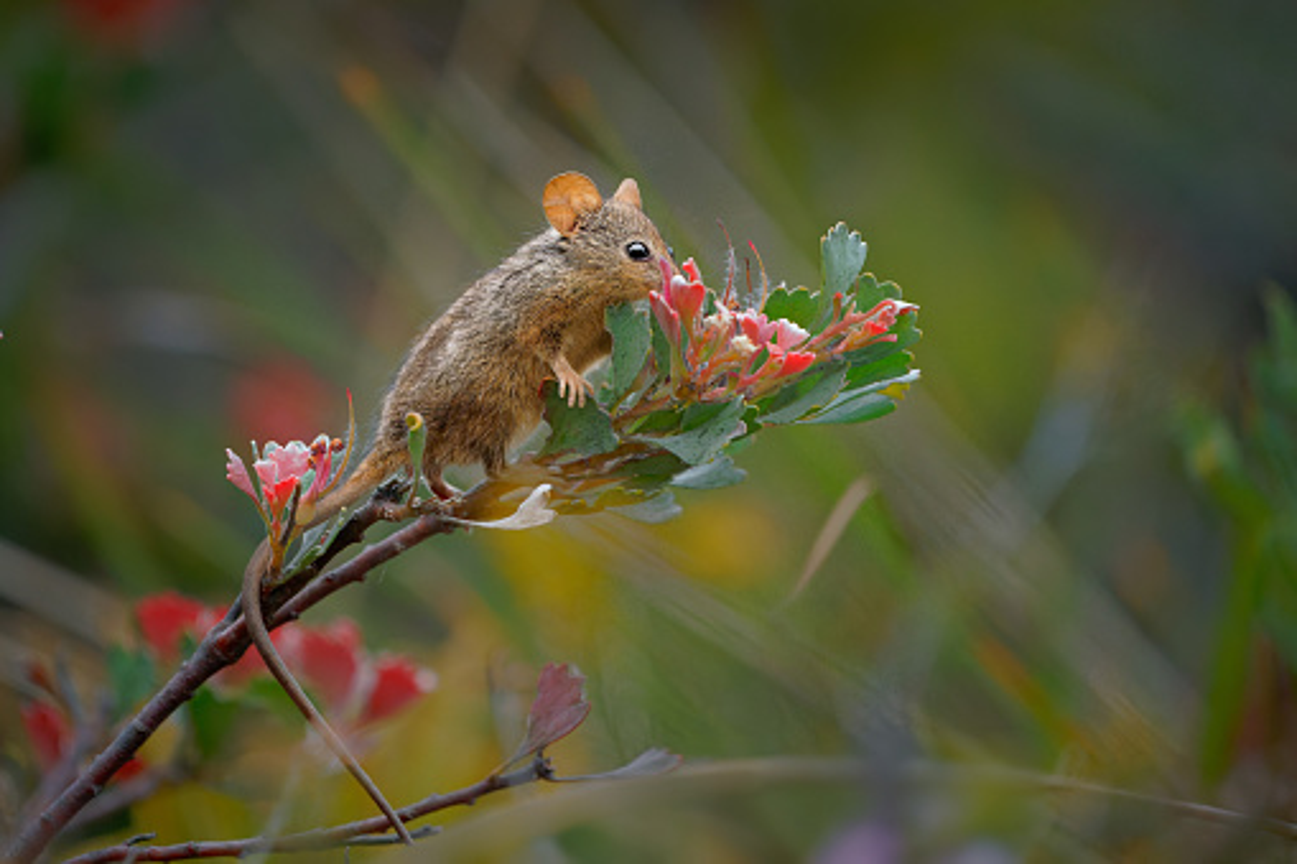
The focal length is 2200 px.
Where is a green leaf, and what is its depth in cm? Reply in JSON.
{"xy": [704, 434], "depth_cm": 43.4}
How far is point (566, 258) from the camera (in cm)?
55.3
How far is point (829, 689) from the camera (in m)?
0.64
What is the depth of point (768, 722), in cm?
66.5
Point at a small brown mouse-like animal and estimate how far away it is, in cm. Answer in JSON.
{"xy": [493, 373], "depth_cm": 51.4}
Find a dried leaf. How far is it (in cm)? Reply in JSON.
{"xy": [635, 768], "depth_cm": 46.3}
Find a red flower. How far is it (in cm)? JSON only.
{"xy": [289, 482], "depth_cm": 43.8}
